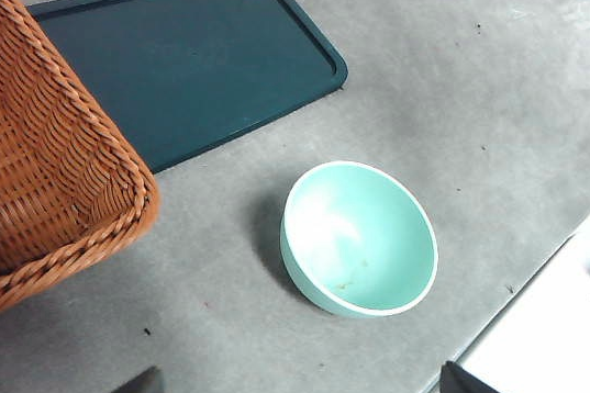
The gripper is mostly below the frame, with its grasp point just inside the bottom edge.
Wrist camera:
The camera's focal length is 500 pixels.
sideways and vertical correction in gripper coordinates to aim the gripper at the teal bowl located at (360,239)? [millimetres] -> 46 millimetres right and 58 millimetres down
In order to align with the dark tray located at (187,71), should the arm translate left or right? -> left
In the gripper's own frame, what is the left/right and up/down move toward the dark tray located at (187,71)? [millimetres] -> 98 millimetres left and 71 millimetres up
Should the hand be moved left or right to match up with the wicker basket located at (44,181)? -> left
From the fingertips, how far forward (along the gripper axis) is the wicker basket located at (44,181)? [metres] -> roughly 0.220 metres
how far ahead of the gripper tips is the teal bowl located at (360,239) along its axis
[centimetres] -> roughly 28.5 centimetres
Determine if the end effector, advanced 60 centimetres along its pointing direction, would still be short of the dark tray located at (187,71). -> no
